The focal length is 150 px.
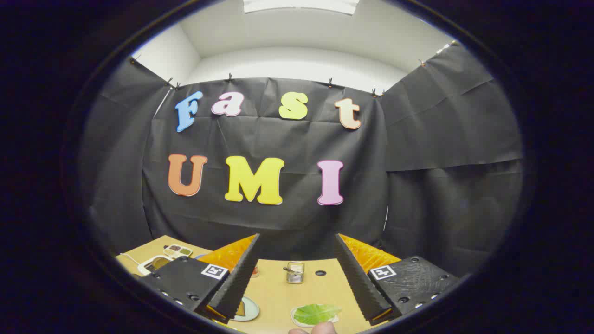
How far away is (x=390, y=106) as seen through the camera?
90.4 centimetres

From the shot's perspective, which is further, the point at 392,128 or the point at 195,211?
the point at 392,128

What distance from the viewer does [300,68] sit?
3.253ft

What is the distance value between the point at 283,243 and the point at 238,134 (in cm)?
84.0

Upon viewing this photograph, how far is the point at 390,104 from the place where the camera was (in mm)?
898

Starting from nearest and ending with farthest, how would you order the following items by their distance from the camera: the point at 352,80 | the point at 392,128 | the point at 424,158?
the point at 424,158 < the point at 392,128 < the point at 352,80

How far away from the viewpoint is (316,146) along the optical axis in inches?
36.96

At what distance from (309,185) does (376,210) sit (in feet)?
1.67

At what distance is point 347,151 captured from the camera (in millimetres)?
937

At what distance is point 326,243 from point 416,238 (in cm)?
59.3

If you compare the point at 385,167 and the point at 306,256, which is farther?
the point at 385,167

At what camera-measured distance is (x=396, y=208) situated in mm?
823

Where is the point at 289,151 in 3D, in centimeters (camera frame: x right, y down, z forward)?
(-7.5, -12.7, 91.5)

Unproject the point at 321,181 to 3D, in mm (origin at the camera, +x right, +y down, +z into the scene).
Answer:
(124, 82, 906)

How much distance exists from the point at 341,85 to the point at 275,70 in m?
0.57

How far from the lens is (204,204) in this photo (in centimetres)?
79.0

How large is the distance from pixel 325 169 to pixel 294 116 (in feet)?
1.46

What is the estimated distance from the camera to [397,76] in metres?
1.07

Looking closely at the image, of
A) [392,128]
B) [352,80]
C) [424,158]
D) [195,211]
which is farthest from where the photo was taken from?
[352,80]

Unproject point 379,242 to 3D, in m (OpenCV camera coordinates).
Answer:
(0.574, 0.609, 0.858)

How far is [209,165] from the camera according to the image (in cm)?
83.9

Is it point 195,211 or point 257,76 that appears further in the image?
point 257,76

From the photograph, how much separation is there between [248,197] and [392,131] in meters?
1.10
